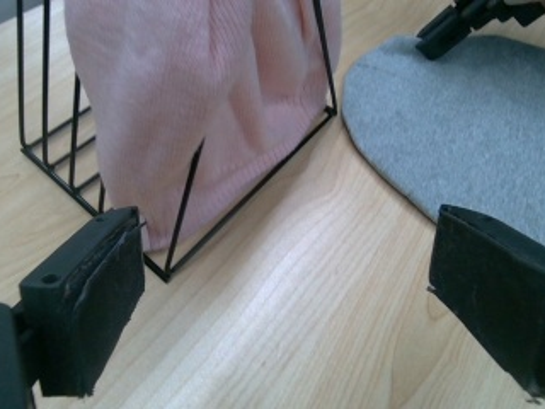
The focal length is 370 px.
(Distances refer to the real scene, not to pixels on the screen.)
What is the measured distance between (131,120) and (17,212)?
0.156 m

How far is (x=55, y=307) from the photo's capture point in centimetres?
6.0

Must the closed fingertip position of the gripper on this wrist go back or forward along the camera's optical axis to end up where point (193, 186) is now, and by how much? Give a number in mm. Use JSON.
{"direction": "forward", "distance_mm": 92}

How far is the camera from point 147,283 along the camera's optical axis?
21.9cm

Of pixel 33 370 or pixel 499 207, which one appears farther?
pixel 499 207

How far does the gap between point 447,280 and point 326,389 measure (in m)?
0.130

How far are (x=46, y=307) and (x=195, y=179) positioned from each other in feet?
0.471

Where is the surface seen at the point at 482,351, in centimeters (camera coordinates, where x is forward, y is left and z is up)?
(21.2, -11.6, -8.2)

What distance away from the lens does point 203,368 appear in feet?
0.642

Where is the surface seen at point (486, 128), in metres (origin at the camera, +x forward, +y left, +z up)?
(0.306, -0.170, 0.061)

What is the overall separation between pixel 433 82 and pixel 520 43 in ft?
0.370

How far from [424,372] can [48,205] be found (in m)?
0.255

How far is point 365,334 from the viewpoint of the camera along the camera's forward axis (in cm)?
21.3

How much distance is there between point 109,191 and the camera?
0.602 ft

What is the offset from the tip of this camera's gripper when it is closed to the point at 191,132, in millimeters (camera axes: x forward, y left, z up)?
(30, 34, 36)

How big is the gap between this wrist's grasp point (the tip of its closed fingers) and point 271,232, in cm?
13.1

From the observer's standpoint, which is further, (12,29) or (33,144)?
(12,29)

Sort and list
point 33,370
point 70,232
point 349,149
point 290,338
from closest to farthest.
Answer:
point 33,370
point 290,338
point 70,232
point 349,149

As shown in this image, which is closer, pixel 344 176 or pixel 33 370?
pixel 33 370

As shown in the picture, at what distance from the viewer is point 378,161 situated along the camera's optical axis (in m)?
0.274

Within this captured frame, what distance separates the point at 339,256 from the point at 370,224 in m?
0.034

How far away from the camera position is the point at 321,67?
266 millimetres

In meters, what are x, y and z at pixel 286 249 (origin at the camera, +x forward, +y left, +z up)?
(0.239, -0.009, -0.029)

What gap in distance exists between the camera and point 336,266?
235mm

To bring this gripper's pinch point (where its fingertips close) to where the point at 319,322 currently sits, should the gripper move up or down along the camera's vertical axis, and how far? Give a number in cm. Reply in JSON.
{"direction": "down", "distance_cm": 6.0}

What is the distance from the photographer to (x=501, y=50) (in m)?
0.362

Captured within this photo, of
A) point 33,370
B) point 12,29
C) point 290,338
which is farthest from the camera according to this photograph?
point 12,29
